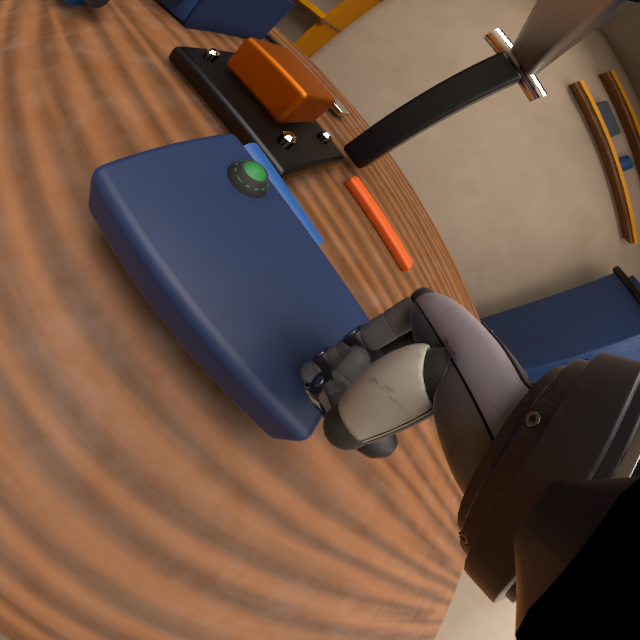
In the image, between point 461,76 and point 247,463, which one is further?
point 461,76

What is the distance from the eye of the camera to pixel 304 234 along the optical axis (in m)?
0.19

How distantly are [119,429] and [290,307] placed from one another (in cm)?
13.2

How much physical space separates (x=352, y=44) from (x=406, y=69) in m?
0.54

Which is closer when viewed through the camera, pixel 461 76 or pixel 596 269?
pixel 461 76

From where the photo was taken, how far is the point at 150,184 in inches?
4.53

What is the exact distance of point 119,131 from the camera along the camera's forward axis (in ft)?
0.51

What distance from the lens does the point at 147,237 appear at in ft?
0.36

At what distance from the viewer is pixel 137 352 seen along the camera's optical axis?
0.479 ft

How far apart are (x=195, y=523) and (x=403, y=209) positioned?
0.64 metres

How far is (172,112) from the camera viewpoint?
20.1cm

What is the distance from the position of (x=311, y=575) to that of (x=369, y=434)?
0.21 metres

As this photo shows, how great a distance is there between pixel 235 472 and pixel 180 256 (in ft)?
0.48

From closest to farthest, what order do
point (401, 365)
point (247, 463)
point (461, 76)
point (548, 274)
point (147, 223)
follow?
point (401, 365) < point (147, 223) < point (247, 463) < point (461, 76) < point (548, 274)

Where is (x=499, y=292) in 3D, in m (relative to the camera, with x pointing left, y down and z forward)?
(-1.775, -0.272, 2.294)

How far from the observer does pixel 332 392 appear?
0.11 m

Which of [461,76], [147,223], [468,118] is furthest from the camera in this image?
[468,118]

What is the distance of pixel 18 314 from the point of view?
3.57 inches

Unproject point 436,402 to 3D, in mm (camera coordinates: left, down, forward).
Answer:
(-32, 23, 68)

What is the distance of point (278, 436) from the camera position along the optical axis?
156mm

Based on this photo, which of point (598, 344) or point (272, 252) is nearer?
point (272, 252)

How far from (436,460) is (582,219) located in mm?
2596

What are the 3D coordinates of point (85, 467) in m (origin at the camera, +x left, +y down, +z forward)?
(0.136, 0.085, 0.100)
